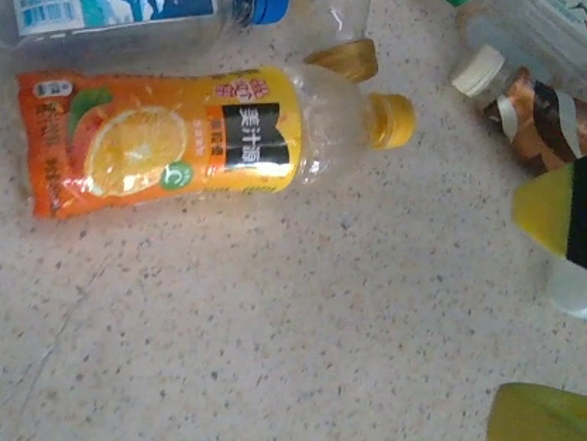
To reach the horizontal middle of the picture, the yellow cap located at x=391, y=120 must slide left.
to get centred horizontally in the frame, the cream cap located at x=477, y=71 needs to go left.
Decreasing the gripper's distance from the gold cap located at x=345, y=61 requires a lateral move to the right.
